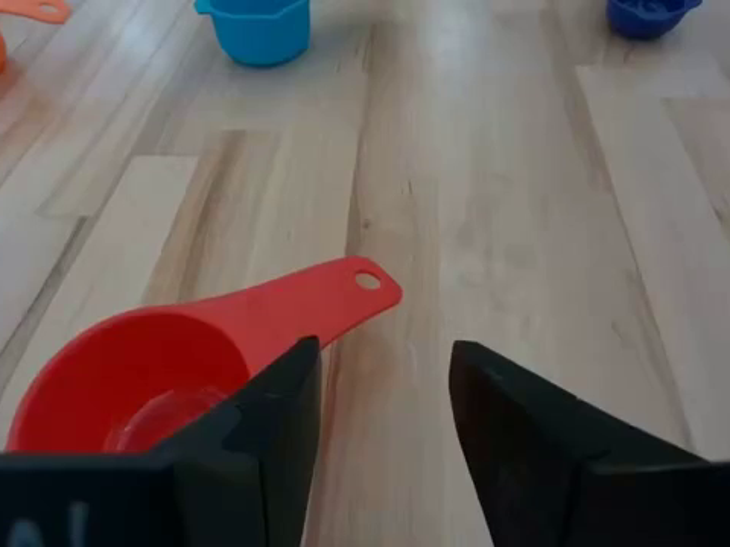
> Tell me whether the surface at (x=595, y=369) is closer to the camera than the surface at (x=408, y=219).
yep
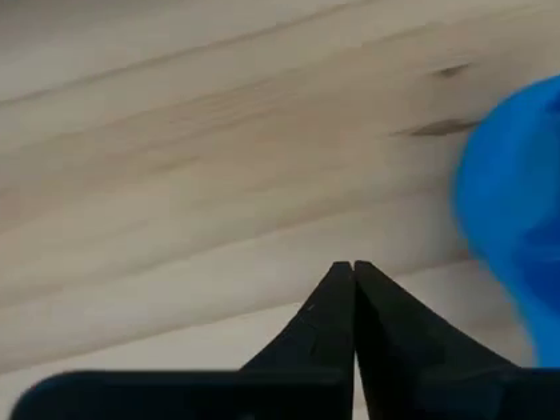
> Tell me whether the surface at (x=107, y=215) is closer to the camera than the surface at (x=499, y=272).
nope
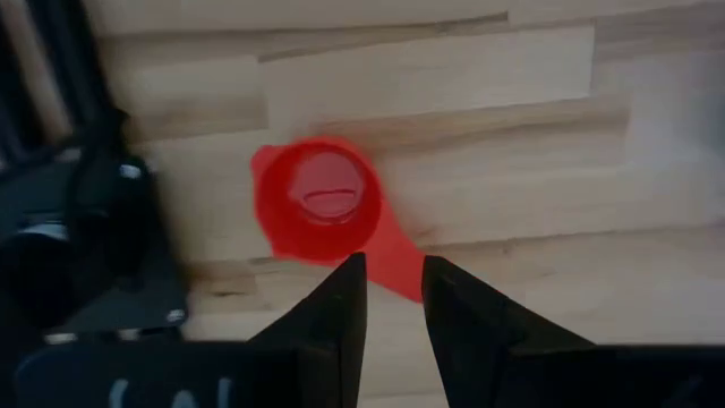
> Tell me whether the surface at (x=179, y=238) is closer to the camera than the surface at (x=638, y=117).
nope
